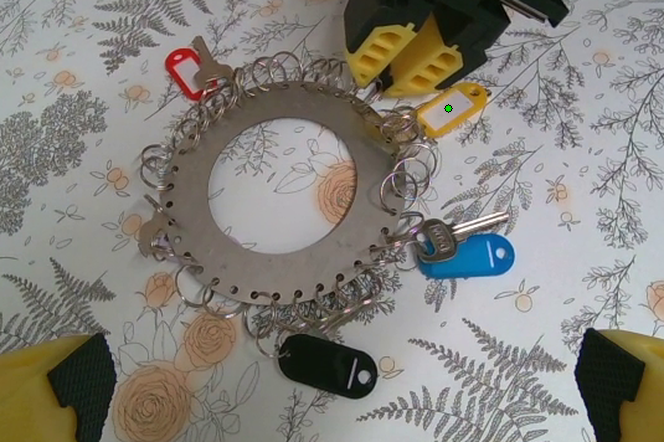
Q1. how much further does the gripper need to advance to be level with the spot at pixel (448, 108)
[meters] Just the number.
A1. 0.205

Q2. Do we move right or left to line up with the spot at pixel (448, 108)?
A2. right

